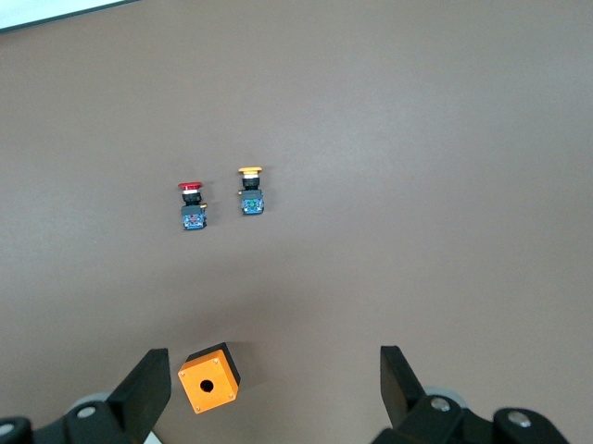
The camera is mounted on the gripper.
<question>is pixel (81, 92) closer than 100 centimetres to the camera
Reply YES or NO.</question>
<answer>YES</answer>
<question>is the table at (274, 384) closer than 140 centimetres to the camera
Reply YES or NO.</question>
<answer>YES</answer>
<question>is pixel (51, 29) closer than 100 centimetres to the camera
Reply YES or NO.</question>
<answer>YES</answer>
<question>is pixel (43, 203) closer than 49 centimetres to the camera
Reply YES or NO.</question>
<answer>NO</answer>
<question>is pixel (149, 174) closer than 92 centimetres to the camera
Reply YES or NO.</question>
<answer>YES</answer>
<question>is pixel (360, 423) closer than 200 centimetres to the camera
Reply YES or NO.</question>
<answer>YES</answer>
